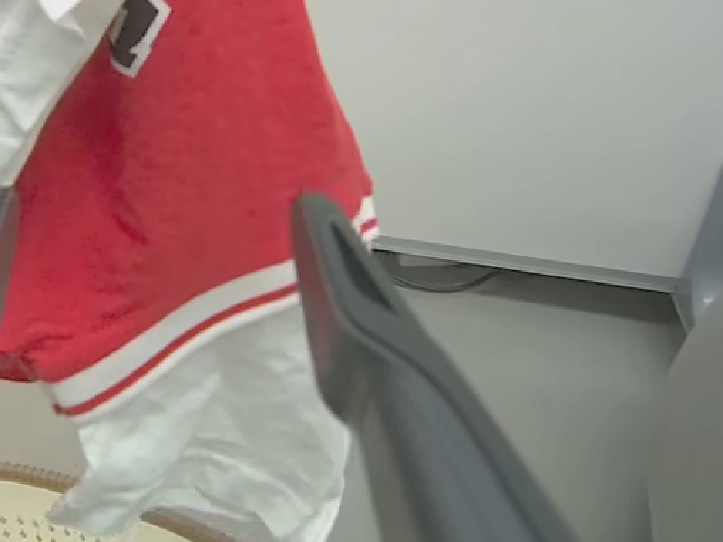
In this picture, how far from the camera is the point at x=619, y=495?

~71.1 centimetres

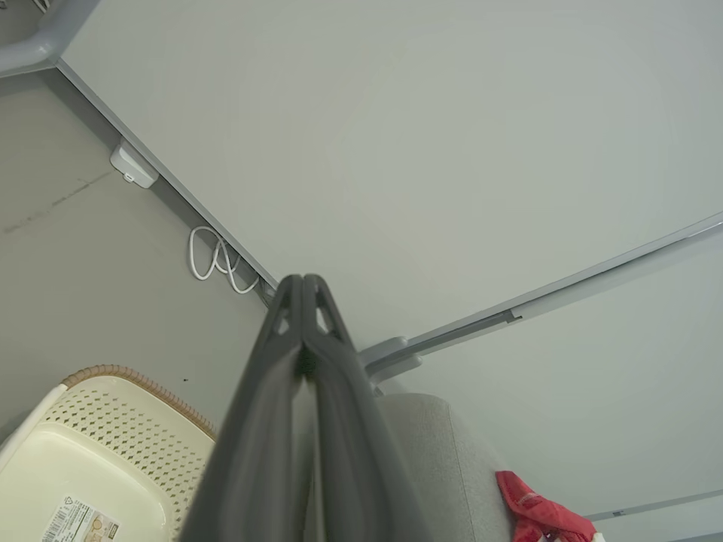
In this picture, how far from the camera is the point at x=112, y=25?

~53.6 centimetres

